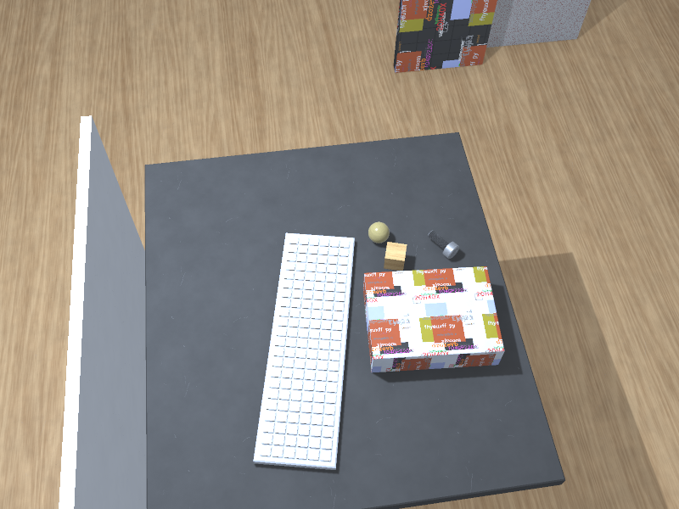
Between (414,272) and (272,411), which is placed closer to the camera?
(272,411)

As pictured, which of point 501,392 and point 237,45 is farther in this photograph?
point 237,45

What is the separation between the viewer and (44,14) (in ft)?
8.969

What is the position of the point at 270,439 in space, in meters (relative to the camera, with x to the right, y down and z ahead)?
(-0.110, 0.294, 1.168)

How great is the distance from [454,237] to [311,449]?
49.1 cm

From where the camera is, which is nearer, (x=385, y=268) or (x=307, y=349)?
(x=307, y=349)

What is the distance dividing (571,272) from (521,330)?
0.839ft

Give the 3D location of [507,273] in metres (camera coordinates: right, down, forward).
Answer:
(0.493, 0.056, 2.156)

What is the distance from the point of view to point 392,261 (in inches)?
52.61

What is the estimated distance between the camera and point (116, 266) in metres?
1.429

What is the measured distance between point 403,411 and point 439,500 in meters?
0.150

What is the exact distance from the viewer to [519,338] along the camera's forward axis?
4.225 ft

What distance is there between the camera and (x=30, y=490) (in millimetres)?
1808

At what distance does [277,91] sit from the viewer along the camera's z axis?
2.539 m

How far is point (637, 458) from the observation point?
1.868 m

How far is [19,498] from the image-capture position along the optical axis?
1.798 m

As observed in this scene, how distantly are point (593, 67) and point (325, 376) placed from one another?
188.3 cm
